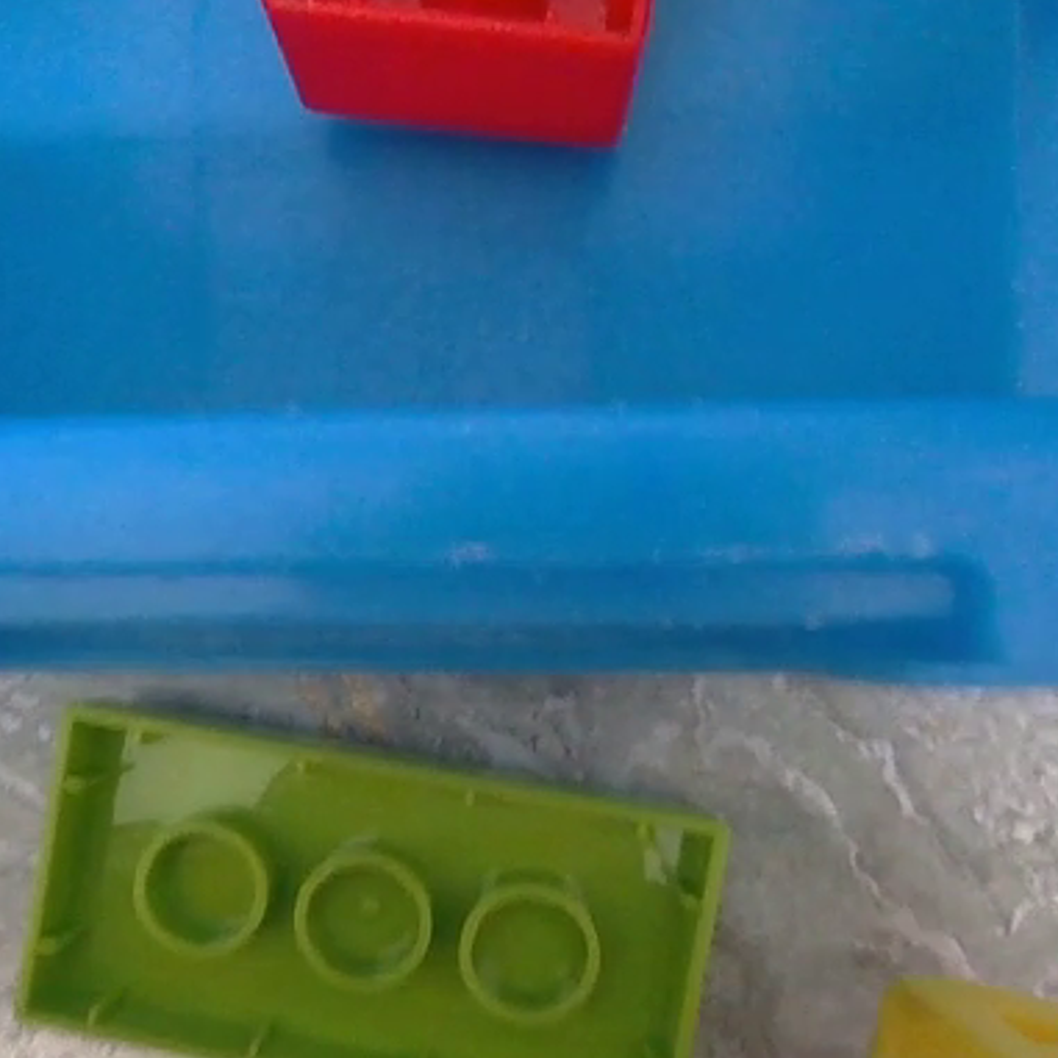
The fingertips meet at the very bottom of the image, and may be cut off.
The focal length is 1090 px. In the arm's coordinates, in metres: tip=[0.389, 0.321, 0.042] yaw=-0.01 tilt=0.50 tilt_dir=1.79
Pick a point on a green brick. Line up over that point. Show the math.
Green brick: at (370, 923)
Where the gripper would land: (443, 996)
Offset right in the image: about -0.007 m
Offset up in the image: about 0.008 m
Image right, in the arm's axes = (cos(yaw), sin(yaw)) = (cos(-0.01), sin(-0.01)) = (1.000, -0.010)
Image up, in the arm's axes = (-sin(yaw), cos(yaw)) = (0.010, 1.000)
Move = offset right * image right + offset up * image up = -0.007 * (1.000, -0.010) + 0.008 * (0.010, 1.000) = (-0.007, 0.008) m
Goal = tip + move = (0.389, 0.321) + (-0.007, 0.008) = (0.382, 0.329) m
Length of the move = sqrt((-0.007)^2 + 0.008^2) = 0.011 m
Lined up before the move (within 0.02 m)? 0.011 < 0.02, so yes
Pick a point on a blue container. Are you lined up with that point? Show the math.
Blue container: at (356, 509)
Where the gripper would land: (443, 996)
Offset right in the image: about 0.001 m
Offset up in the image: about 0.041 m
Image right, in the arm's axes = (cos(yaw), sin(yaw)) = (cos(-0.01), sin(-0.01)) = (1.000, -0.010)
Image up, in the arm's axes = (-sin(yaw), cos(yaw)) = (0.010, 1.000)
Move = offset right * image right + offset up * image up = 0.001 * (1.000, -0.010) + 0.041 * (0.010, 1.000) = (0.001, 0.041) m
Goal = tip + move = (0.389, 0.321) + (0.001, 0.041) = (0.390, 0.362) m
Length of the move = sqrt(0.001^2 + 0.041^2) = 0.041 m
Lined up (within 0.02 m)? 0.041 >= 0.02, so no
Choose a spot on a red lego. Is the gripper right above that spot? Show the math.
Red lego: at (459, 45)
Where the gripper would land: (443, 996)
Offset right in the image: about 0.004 m
Offset up in the image: about 0.085 m
Image right, in the arm's axes = (cos(yaw), sin(yaw)) = (cos(-0.01), sin(-0.01)) = (1.000, -0.010)
Image up, in the arm's axes = (-sin(yaw), cos(yaw)) = (0.010, 1.000)
Move = offset right * image right + offset up * image up = 0.004 * (1.000, -0.010) + 0.085 * (0.010, 1.000) = (0.005, 0.085) m
Goal = tip + move = (0.389, 0.321) + (0.005, 0.085) = (0.394, 0.406) m
Length of the move = sqrt(0.005^2 + 0.085^2) = 0.085 m
Lined up (within 0.02 m)? 0.085 >= 0.02, so no
